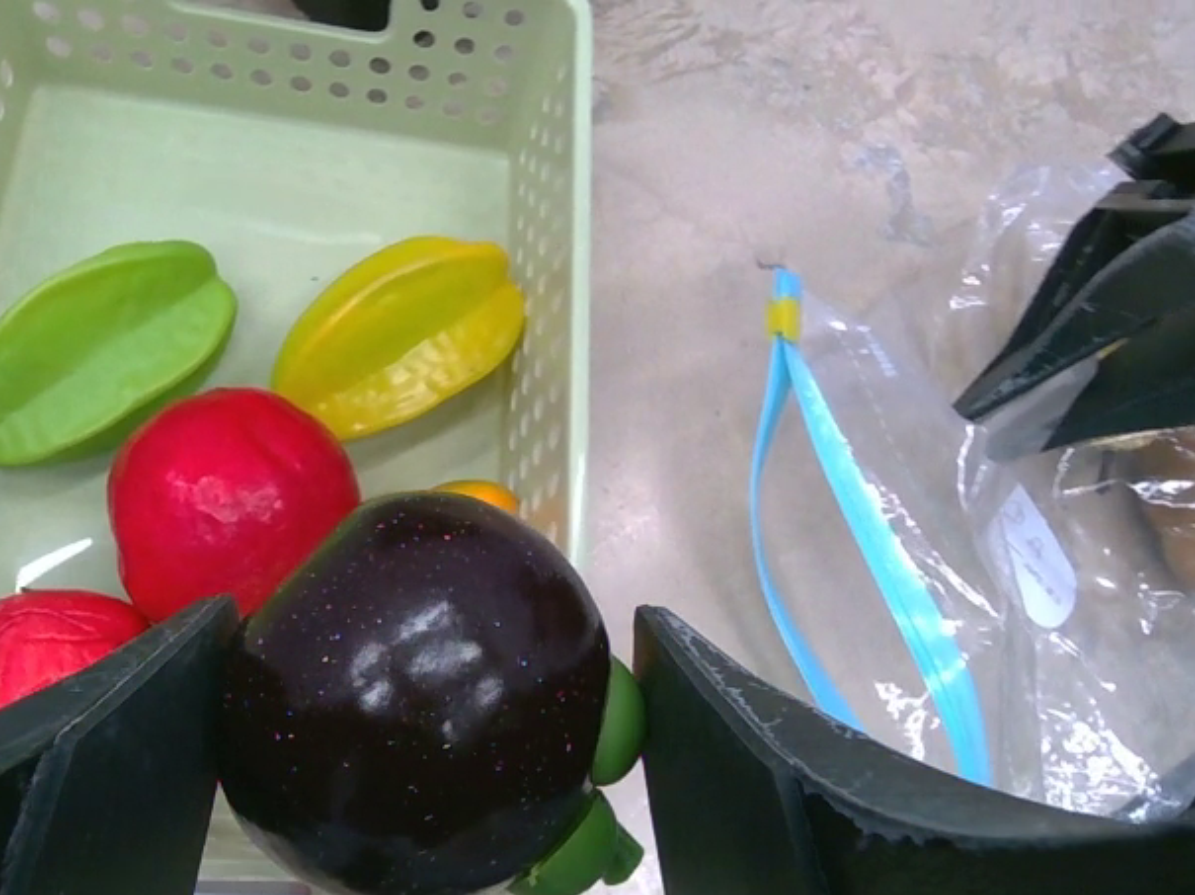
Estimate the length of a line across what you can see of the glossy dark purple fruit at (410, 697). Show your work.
Physical span ≈ 5.5 cm
Endpoints: (228, 669), (599, 727)
Span in the image = sqrt((599 - 228)^2 + (727 - 669)^2) = 376 px
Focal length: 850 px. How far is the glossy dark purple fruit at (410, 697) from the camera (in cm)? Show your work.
Distance from the camera = focal length * physical span / span in the image = 850 * 5.5 / 376 = 12.4 cm
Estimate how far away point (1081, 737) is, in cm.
33.1
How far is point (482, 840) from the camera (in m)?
0.113
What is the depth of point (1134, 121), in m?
0.437
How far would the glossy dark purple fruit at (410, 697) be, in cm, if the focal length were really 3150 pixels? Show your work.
Distance from the camera = focal length * physical span / span in the image = 3150 * 5.5 / 376 = 46.1 cm
